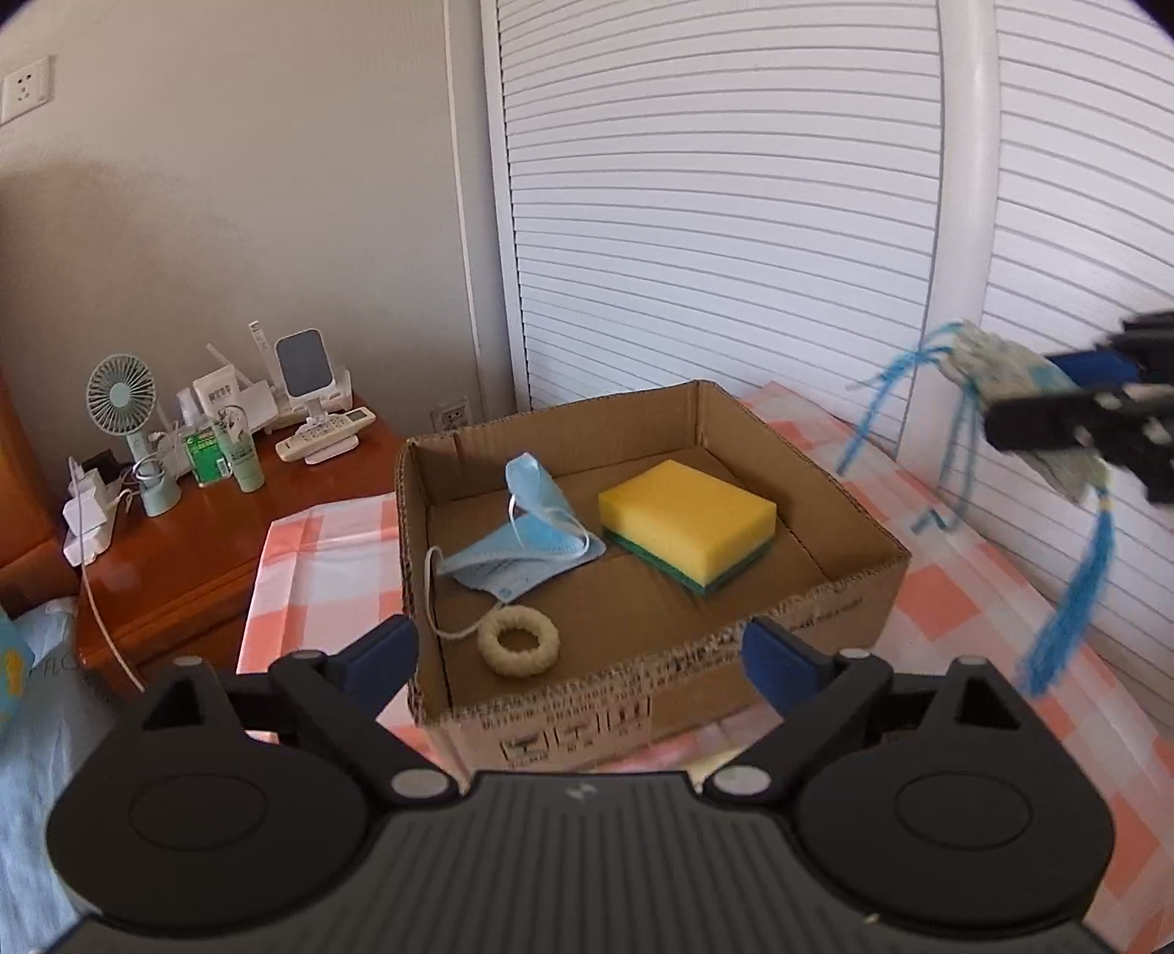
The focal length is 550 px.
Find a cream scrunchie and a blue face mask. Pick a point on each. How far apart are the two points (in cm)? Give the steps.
Cream scrunchie: at (523, 664), depth ~ 27.5 cm
Blue face mask: at (540, 544), depth ~ 33.7 cm
Gap in the image plane ~ 5.8 cm
Depth gap = 33.7 - 27.5 = 6.2 cm
Distance = sqrt(gap in the image plane**2 + depth gap**2) = sqrt(5.8**2 + 6.2**2) = 8.5 cm
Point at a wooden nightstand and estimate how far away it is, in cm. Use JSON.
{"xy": [173, 581], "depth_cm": 45.0}
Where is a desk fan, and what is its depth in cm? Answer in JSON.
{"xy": [119, 392], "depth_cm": 48.1}
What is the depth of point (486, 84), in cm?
73.5
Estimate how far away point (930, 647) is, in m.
0.283
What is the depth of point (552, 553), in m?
0.337
